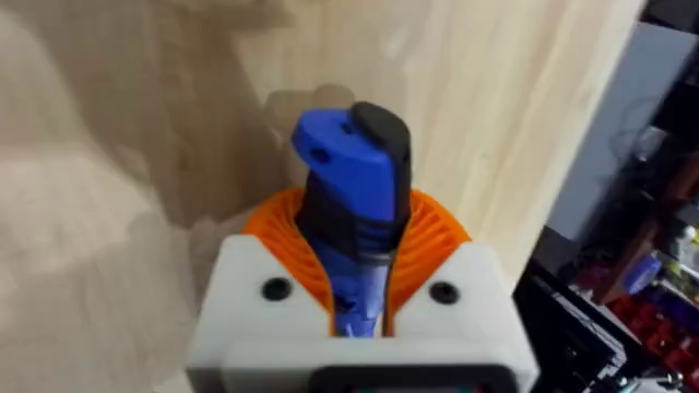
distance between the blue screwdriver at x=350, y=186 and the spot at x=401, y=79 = 8 cm
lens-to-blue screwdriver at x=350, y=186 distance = 15 cm
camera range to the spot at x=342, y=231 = 16 cm
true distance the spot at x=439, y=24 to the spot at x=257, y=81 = 9 cm
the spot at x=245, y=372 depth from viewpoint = 10 cm
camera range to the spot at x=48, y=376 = 19 cm
